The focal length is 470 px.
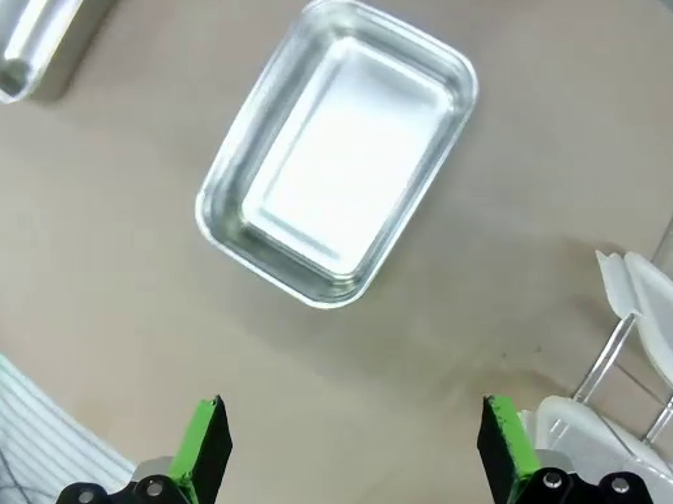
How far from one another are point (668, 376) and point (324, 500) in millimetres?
302

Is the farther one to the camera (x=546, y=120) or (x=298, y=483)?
(x=298, y=483)

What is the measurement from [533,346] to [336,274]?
0.160 metres

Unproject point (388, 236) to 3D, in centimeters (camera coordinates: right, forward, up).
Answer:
(3.6, 32.9, 1.0)

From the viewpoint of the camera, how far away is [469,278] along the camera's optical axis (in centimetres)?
33.7

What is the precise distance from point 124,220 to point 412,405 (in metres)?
0.280

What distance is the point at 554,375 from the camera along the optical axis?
0.334 metres

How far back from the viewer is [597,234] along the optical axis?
1.046ft

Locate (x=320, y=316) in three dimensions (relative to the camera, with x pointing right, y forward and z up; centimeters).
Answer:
(-1.2, 35.7, -4.9)

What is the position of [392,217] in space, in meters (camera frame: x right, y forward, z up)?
(0.040, 0.338, 0.025)

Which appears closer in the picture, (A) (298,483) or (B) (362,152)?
(B) (362,152)

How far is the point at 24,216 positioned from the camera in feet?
1.280

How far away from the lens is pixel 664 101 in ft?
0.977

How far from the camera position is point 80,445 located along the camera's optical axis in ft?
1.881

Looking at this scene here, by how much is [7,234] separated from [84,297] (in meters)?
0.117

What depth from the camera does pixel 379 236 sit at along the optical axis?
0.340 metres

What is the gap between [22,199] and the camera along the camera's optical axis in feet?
1.275

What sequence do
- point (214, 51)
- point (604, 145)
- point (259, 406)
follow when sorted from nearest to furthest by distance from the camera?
point (604, 145)
point (214, 51)
point (259, 406)

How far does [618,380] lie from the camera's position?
326 mm

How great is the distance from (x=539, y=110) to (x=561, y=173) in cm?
4.9

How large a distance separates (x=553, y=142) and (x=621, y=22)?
0.403ft

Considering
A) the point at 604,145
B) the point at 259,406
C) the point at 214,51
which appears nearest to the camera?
the point at 604,145

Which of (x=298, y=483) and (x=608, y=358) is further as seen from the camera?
(x=298, y=483)
